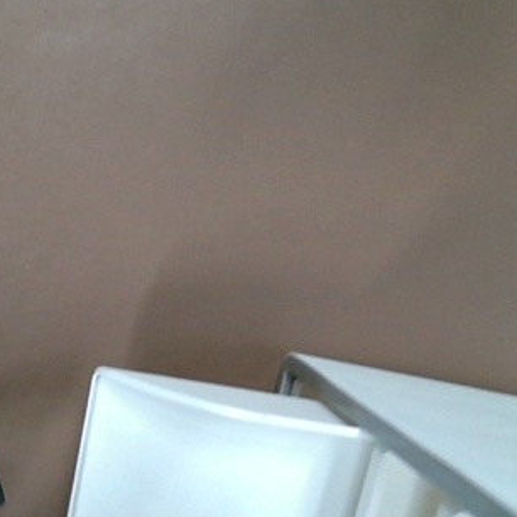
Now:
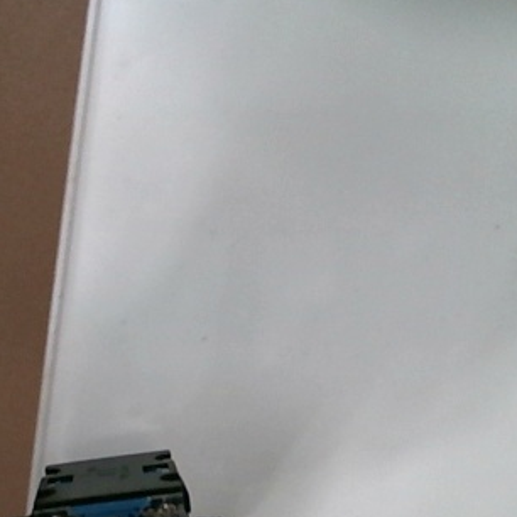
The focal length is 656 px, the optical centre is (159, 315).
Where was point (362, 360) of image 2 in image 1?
out of view
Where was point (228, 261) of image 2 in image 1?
out of view
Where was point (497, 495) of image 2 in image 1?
out of view
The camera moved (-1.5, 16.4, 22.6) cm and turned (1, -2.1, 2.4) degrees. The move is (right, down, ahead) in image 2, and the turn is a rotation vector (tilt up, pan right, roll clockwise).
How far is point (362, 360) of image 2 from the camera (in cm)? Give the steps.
In image 1: out of view, so can't triangulate
Depth ≈ 18.1 cm
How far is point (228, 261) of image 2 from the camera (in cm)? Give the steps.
In image 1: out of view, so can't triangulate
Depth ≈ 17.3 cm
